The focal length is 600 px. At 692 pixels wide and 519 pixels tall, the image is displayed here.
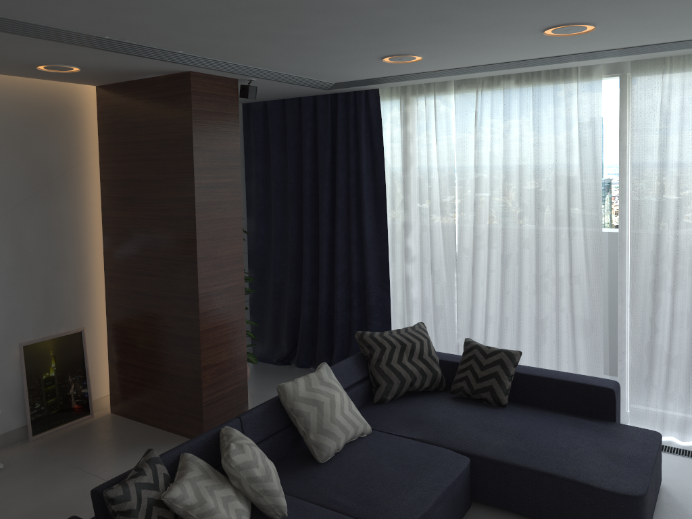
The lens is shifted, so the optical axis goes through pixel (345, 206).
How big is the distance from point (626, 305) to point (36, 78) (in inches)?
175

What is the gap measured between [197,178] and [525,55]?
7.46ft

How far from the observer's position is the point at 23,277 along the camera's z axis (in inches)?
167

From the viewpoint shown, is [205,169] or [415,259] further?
[415,259]

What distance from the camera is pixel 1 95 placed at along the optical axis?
4.09 meters

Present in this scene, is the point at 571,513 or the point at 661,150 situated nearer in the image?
the point at 571,513

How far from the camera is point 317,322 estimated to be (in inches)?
222

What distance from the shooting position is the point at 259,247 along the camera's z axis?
5898 millimetres

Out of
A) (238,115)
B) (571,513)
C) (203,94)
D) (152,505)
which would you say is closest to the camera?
(152,505)

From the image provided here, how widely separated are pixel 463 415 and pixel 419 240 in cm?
170

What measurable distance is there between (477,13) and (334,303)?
3.41 m

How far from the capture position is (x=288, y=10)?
101 inches

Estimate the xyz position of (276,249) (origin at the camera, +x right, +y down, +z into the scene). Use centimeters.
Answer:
(-68, 41, 576)

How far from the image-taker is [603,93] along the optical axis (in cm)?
427

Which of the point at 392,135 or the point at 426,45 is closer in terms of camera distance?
the point at 426,45

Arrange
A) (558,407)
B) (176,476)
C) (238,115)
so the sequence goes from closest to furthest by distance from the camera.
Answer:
(176,476), (558,407), (238,115)

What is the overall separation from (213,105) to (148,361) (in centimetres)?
194

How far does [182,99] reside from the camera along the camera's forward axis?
4.04 metres

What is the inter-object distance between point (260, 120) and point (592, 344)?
3506 millimetres

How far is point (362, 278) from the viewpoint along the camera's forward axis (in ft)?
17.5

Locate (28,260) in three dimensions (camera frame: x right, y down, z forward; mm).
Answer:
(-2270, 388, 4262)

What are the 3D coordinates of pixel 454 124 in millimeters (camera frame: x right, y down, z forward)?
(874, -657, 4807)

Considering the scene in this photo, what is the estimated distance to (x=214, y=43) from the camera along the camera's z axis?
125 inches
